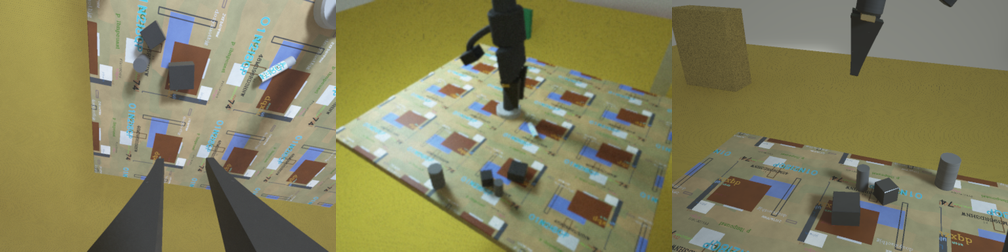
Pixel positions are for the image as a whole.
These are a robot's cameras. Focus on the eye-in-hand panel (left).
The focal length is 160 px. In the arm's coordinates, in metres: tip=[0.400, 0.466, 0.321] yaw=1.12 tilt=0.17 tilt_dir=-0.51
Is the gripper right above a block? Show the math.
Block: at (181, 75)
Where the gripper would land: (176, 76)
Offset right in the picture ≈ 0.010 m
Offset up in the picture ≈ 0.003 m
Picture right, in the arm's axes = (cos(yaw), sin(yaw)) = (cos(1.12), sin(1.12)) = (0.436, 0.900)
Picture up, in the arm's axes = (-sin(yaw), cos(yaw)) = (-0.900, 0.436)
Move = offset right * picture right + offset up * picture up = 0.010 * (0.436, 0.900) + 0.003 * (-0.900, 0.436) = (0.002, 0.010) m
Target = tip + move = (0.400, 0.466) + (0.002, 0.010) = (0.402, 0.476) m
Distance to move = sqrt(0.002^2 + 0.010^2) = 0.010 m
Lined up (within 0.02 m)? 0.010 < 0.02, so yes
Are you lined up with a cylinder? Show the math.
Cylinder: at (141, 63)
Where the gripper would land: (176, 76)
Offset right in the picture ≈ -0.061 m
Offset up in the picture ≈ 0.030 m
Picture right, in the arm's axes = (cos(yaw), sin(yaw)) = (cos(1.12), sin(1.12)) = (0.436, 0.900)
Picture up, in the arm's axes = (-sin(yaw), cos(yaw)) = (-0.900, 0.436)
Move = offset right * picture right + offset up * picture up = -0.061 * (0.436, 0.900) + 0.030 * (-0.900, 0.436) = (-0.054, -0.042) m
Target = tip + move = (0.400, 0.466) + (-0.054, -0.042) = (0.346, 0.424) m
Distance to move = sqrt((-0.054)^2 + (-0.042)^2) = 0.068 m
Lined up (within 0.02 m)? 0.068 >= 0.02, so no
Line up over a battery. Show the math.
Battery: at (276, 68)
Where the gripper would land: (176, 76)
Offset right in the picture ≈ 0.198 m
Offset up in the picture ≈ 0.006 m
Picture right, in the arm's axes = (cos(yaw), sin(yaw)) = (cos(1.12), sin(1.12)) = (0.436, 0.900)
Picture up, in the arm's axes = (-sin(yaw), cos(yaw)) = (-0.900, 0.436)
Move = offset right * picture right + offset up * picture up = 0.198 * (0.436, 0.900) + 0.006 * (-0.900, 0.436) = (0.081, 0.181) m
Target = tip + move = (0.400, 0.466) + (0.081, 0.181) = (0.481, 0.647) m
Distance to move = sqrt(0.081^2 + 0.181^2) = 0.198 m
Lined up before the move (within 0.02 m)? 0.198 >= 0.02, so no
